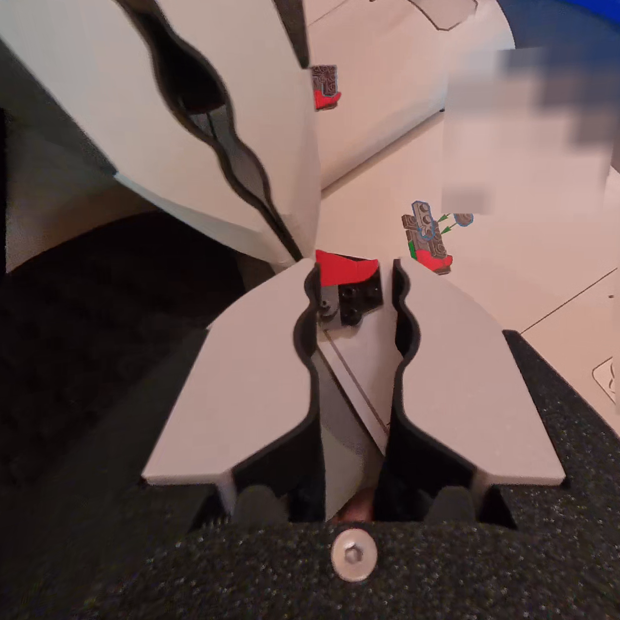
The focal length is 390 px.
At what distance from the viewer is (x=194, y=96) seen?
13.4 cm

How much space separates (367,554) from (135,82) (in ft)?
0.38

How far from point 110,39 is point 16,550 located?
16.9 centimetres

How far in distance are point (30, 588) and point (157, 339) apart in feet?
0.34

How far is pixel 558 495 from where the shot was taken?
5.7 centimetres

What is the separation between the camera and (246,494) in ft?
0.21

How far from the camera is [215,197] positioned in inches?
4.50

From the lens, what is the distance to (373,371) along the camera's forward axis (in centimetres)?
14.3

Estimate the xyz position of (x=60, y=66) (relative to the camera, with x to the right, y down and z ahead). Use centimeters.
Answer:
(-5.9, -5.9, 9.9)

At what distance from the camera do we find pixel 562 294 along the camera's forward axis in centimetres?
12.5

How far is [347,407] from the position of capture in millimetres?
145

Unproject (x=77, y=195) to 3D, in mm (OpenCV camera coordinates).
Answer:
(-114, -59, 209)

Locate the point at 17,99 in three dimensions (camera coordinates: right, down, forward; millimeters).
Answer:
(-69, -51, 101)

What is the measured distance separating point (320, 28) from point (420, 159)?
82mm

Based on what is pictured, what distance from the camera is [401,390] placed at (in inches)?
3.03

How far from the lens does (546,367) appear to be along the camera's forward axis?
7.8cm
